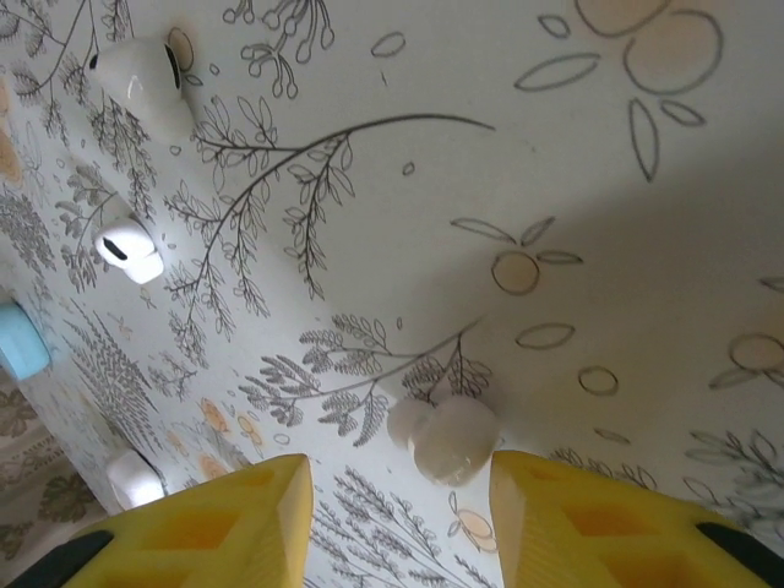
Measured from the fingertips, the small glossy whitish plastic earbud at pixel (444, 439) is 0.011 m away.
